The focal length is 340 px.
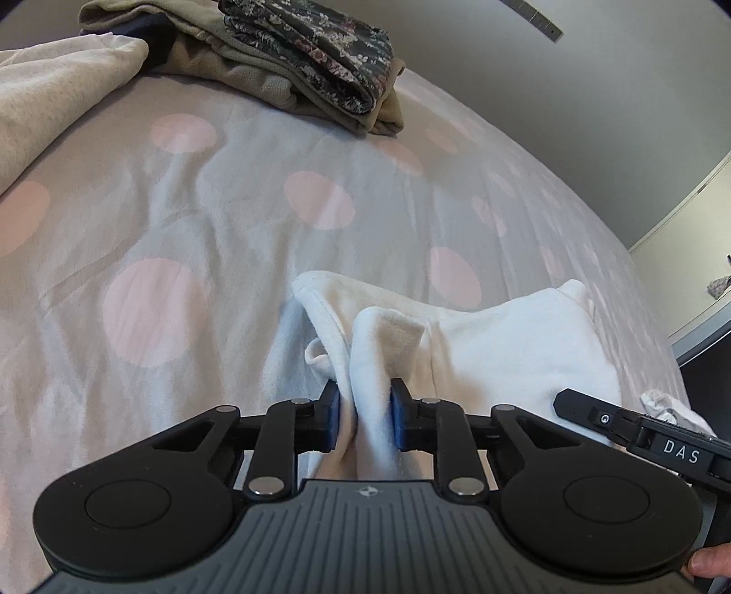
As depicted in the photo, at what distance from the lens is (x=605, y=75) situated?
47.11 inches

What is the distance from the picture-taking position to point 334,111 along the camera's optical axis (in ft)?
1.174

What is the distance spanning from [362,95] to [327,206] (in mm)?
158

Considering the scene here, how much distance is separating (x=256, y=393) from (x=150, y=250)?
0.377ft

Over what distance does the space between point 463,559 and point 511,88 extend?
1.927 metres

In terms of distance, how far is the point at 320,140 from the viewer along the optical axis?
344 millimetres

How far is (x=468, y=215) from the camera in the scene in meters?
0.417

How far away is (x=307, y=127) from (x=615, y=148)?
6.765 ft

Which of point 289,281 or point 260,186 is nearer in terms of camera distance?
point 289,281

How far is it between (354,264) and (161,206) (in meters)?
0.156

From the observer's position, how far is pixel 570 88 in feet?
4.327

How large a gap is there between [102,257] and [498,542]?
0.235 meters

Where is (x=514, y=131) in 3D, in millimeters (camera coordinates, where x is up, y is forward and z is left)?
(931, 1571, -802)

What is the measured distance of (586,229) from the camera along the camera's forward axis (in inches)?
31.80

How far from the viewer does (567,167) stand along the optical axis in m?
1.660

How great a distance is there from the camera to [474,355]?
0.197 meters

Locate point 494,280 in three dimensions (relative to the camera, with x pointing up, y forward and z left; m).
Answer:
(0.025, 0.367, -0.143)

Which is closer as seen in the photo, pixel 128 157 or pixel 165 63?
pixel 128 157

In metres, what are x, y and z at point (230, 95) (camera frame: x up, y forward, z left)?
(0.237, 0.317, 0.156)

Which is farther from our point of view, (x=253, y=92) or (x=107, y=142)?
(x=253, y=92)

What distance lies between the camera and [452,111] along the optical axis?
2.442 ft

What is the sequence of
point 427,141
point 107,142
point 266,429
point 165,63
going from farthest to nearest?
point 427,141 → point 165,63 → point 107,142 → point 266,429

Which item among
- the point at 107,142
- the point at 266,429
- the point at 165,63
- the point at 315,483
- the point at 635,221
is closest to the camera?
the point at 315,483
